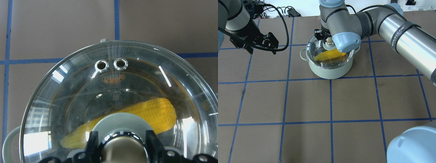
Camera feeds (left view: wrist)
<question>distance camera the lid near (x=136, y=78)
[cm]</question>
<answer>24.1 cm</answer>
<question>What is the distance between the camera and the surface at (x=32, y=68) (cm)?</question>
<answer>33.8 cm</answer>
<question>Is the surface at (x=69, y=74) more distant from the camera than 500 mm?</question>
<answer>no</answer>
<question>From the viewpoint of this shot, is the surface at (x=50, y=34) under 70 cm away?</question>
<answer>yes</answer>
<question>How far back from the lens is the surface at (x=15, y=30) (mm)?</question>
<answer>348 mm</answer>
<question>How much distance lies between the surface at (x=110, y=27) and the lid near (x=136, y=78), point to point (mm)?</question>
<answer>153 mm</answer>
